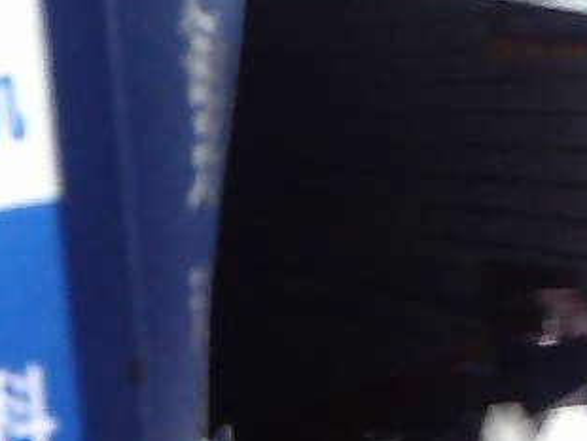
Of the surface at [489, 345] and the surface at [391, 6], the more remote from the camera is the surface at [489, 345].
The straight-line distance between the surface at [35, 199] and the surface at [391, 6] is 574mm.
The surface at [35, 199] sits 59mm from the camera.
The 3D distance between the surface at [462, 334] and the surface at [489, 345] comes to 50mm.
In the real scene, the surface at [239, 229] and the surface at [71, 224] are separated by 445mm, point to point.
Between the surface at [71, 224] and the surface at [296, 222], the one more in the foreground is the surface at [71, 224].
